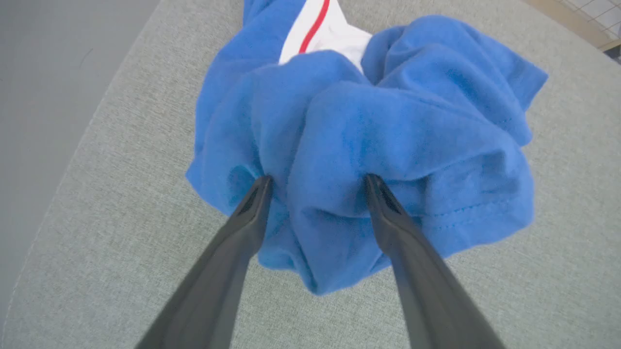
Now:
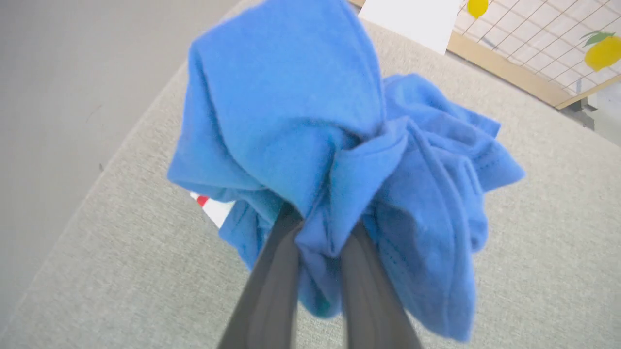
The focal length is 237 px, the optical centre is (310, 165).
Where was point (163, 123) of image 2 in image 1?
[149, 61]
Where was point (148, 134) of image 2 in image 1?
[134, 75]
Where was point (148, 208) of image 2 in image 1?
[142, 157]
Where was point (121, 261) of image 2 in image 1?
[120, 212]
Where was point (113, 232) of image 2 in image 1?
[109, 183]
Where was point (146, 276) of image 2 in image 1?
[147, 227]
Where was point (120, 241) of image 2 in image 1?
[117, 192]
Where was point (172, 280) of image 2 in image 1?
[174, 232]
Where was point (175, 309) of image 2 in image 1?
[179, 259]
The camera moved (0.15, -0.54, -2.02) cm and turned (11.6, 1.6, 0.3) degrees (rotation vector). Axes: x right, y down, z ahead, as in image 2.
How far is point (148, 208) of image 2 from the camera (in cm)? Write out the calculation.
Same point in image 1: (142, 157)
Lens distortion: small
Corrected for the turn = (142, 157) rotated by (-11.6, -1.6, -0.3) degrees = (129, 207)
Shift in x = 129 − 148 = -19 px
Pixels from centre = 129 − 310 = -181 px
Depth = (focal length × move right − pixels from centre × move ahead) / shift = (237 × 0.15 − (-181) × (-2.02)) / (-19) = (35.55 − 365.62) / (-19) = -330.07 / (-19) = 17.4 cm
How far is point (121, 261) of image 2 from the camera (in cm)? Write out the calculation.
Same point in image 1: (120, 212)
Lens distortion: too large to triangulate
Estimated depth ≈ 16.8 cm
